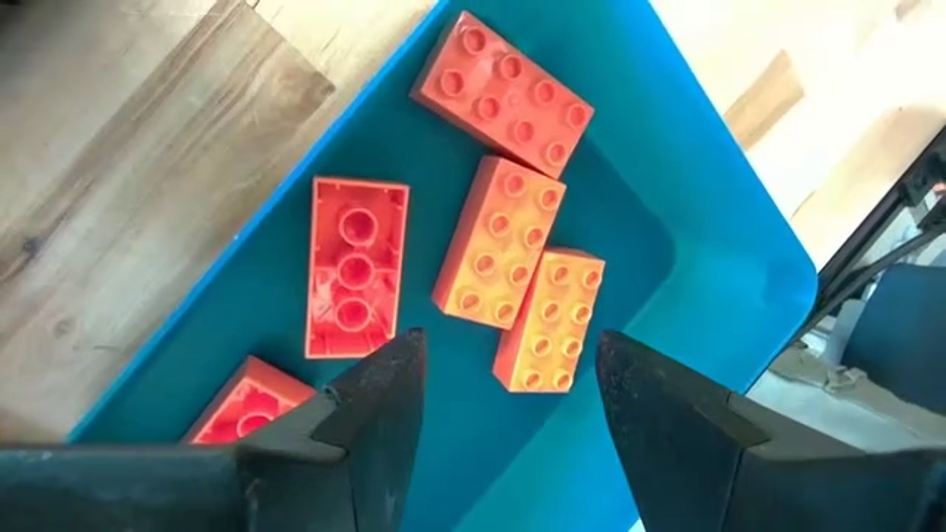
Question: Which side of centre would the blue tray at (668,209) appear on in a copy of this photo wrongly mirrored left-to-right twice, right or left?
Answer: right

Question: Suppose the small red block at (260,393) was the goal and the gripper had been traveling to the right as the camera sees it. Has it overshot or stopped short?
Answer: overshot

